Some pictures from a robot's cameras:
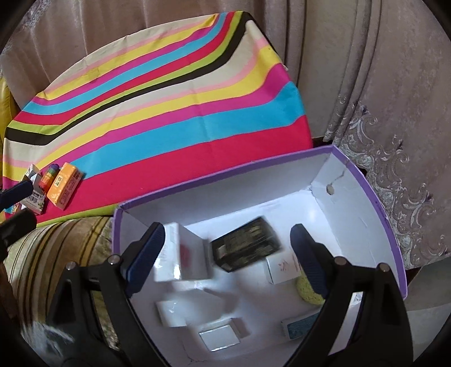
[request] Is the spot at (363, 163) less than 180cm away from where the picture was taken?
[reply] yes
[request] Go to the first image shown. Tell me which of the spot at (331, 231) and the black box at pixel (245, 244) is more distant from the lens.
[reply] the spot at (331, 231)
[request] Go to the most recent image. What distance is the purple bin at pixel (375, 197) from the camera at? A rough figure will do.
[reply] 16cm
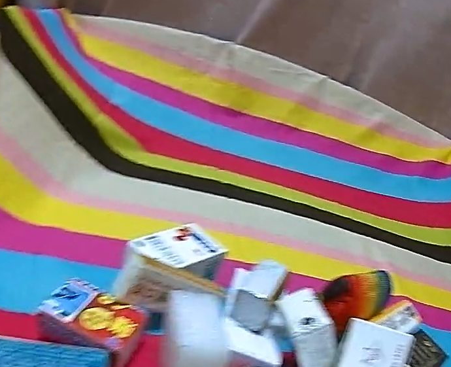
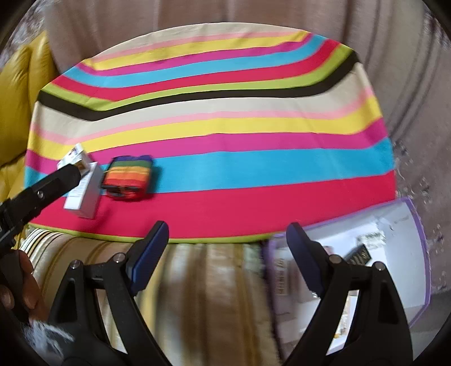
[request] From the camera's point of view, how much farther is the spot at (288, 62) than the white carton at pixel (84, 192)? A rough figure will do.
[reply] 23cm
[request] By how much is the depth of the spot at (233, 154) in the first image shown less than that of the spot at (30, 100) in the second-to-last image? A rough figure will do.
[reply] 16cm
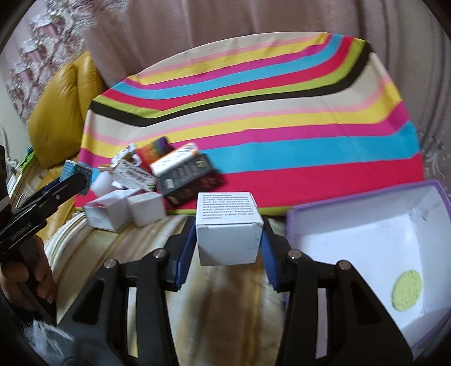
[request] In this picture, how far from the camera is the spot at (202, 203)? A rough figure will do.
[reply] 12cm
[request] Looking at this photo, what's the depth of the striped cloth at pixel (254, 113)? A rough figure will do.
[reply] 36cm
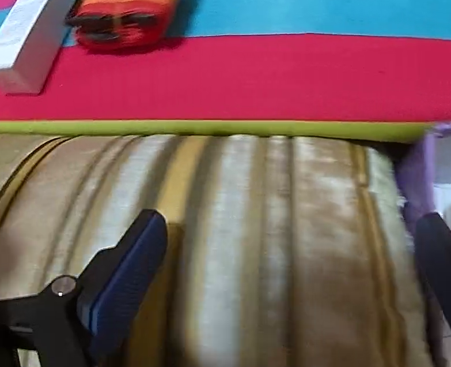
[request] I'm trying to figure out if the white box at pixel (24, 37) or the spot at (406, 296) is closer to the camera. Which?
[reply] the spot at (406, 296)
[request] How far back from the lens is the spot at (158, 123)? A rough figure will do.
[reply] 19cm
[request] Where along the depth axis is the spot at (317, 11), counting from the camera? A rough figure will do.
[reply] 21cm
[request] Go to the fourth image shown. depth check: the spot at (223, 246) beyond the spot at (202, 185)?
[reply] no
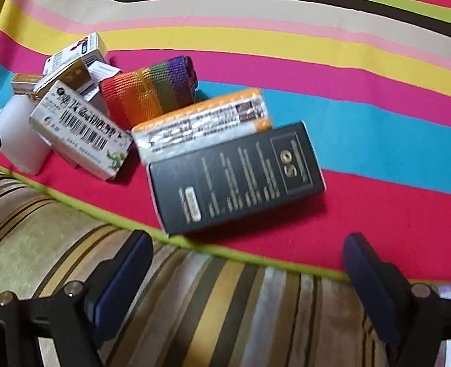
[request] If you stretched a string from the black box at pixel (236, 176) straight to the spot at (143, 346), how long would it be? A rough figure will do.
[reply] 9cm
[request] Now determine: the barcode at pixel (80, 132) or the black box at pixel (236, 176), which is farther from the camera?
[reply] the barcode
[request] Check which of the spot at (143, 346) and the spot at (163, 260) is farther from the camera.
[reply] the spot at (163, 260)
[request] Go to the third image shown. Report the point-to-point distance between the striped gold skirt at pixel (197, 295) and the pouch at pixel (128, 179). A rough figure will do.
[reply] 16cm
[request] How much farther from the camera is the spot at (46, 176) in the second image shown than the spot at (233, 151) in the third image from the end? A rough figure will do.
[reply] 7cm
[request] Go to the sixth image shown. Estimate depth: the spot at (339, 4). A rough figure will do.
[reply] 26cm
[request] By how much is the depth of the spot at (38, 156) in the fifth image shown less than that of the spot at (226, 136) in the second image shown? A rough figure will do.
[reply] 47cm
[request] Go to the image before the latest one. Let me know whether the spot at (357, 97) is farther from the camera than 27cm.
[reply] no
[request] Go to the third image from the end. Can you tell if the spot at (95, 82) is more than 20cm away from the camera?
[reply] yes
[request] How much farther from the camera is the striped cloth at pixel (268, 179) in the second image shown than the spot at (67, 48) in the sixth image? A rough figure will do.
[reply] 36cm
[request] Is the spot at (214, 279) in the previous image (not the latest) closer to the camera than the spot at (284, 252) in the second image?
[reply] yes
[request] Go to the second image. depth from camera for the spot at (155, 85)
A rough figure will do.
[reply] 64cm
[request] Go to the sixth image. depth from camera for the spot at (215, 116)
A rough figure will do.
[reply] 14cm
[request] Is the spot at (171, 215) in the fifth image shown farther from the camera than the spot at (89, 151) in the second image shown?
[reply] no
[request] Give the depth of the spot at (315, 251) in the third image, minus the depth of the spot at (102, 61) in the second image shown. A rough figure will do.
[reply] -54cm
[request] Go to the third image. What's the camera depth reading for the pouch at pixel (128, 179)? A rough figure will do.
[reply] 19cm
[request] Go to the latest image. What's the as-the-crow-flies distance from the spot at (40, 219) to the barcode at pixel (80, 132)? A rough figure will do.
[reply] 7cm
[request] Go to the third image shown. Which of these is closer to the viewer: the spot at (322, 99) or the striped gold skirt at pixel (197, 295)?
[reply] the striped gold skirt at pixel (197, 295)
